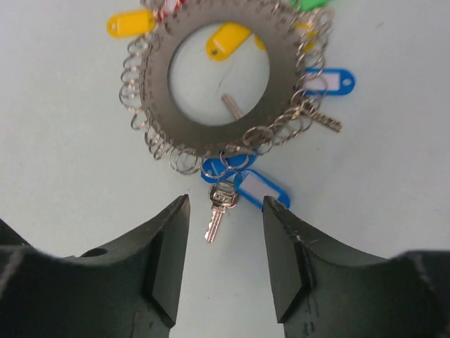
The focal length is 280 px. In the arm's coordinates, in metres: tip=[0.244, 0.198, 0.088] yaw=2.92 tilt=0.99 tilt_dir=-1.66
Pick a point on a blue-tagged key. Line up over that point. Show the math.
Blue-tagged key: pixel (252, 186)
Where the gripper would land: (245, 200)
Error right in the picture ≈ 0.005 m
Error up in the picture ≈ 0.010 m
Picture right, in the arm's axes = (cos(yaw), sin(yaw)) = (cos(2.92), sin(2.92)) = (-0.976, 0.220)
Picture up, in the arm's axes = (-sin(yaw), cos(yaw)) = (-0.220, -0.976)
Move = error right × picture right + error up × picture up = 0.005 × (-0.976, 0.220) + 0.010 × (-0.220, -0.976) = (-0.007, -0.009) m
Target = tip + move = (0.244, 0.198) + (-0.007, -0.009) = (0.237, 0.189) m
Length of the move = √((-0.007)² + (-0.009)²) = 0.011 m
Lined up to begin with (within 0.02 m)? 0.011 < 0.02, so yes
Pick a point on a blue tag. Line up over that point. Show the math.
Blue tag: pixel (341, 81)
Where the gripper would land: (245, 200)
Error right in the picture ≈ 0.076 m
Error up in the picture ≈ 0.091 m
Picture right, in the arm's axes = (cos(yaw), sin(yaw)) = (cos(2.92), sin(2.92)) = (-0.976, 0.220)
Picture up, in the arm's axes = (-sin(yaw), cos(yaw)) = (-0.220, -0.976)
Move = error right × picture right + error up × picture up = 0.076 × (-0.976, 0.220) + 0.091 × (-0.220, -0.976) = (-0.094, -0.072) m
Target = tip + move = (0.244, 0.198) + (-0.094, -0.072) = (0.150, 0.126) m
Length of the move = √((-0.094)² + (-0.072)²) = 0.118 m
Lined up to begin with (within 0.02 m)? 0.118 ≥ 0.02, so no
